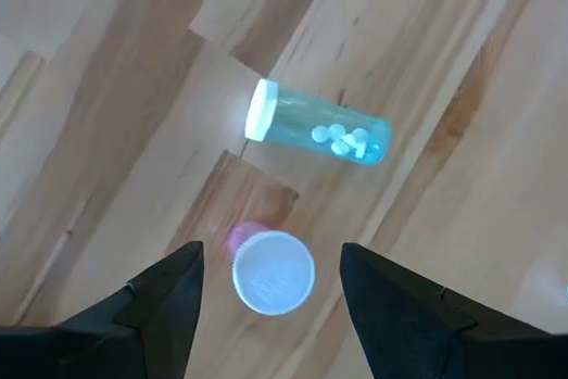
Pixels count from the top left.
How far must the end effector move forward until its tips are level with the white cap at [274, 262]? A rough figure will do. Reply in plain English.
Projected onto the approach axis, the distance from the fingertips to the white cap at [274, 262] comes to 1 centimeter.
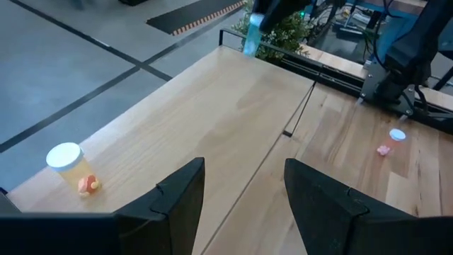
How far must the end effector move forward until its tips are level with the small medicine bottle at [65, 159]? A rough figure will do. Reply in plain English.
Projected onto the approach axis, the distance from the fingertips to the small medicine bottle at [65, 159] comes to 8 centimeters.
